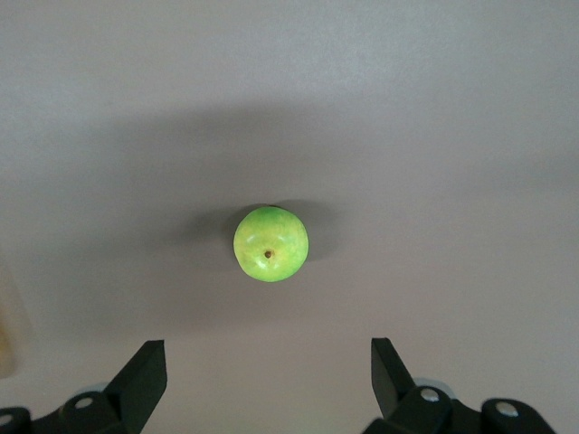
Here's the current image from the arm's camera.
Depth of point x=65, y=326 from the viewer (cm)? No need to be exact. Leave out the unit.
48
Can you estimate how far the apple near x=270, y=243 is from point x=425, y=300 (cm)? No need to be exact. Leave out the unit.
24
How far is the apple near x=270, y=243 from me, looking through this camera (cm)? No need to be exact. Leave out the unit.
36
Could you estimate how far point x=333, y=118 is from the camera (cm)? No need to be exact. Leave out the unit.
38
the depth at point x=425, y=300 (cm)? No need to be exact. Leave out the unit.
47
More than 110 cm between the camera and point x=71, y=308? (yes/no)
no
